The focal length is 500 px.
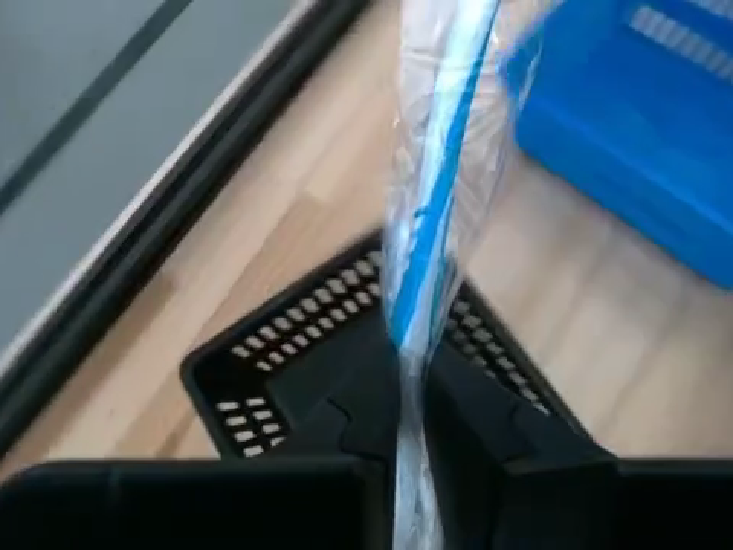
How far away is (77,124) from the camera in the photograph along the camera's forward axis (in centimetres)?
127.6

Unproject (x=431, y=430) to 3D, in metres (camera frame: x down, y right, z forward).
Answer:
(0.028, 0.012, 0.088)

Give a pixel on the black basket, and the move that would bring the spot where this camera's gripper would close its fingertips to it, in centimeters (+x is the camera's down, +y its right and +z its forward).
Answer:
(283,367), offset (2.3, -4.8, 12.0)

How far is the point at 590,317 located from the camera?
0.226m

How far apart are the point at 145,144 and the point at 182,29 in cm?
34.3

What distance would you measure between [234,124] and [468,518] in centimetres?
23.2

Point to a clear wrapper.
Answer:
[429,197]

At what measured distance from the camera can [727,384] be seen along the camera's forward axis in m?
0.212

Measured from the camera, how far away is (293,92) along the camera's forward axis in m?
0.273

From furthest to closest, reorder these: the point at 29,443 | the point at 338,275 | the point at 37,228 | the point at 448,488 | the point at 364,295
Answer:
the point at 37,228 > the point at 29,443 > the point at 364,295 > the point at 338,275 > the point at 448,488

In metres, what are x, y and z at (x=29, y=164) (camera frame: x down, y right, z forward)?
(-0.284, -0.862, 1.253)

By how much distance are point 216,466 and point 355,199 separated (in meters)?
0.225

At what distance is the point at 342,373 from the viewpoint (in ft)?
0.753

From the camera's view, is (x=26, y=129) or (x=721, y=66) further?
(x=26, y=129)

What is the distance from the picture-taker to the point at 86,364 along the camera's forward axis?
247 millimetres

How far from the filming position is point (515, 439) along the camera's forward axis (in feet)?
0.205

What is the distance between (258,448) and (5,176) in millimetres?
1415

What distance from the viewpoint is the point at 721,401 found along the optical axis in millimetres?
210

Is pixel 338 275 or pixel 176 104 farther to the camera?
pixel 176 104
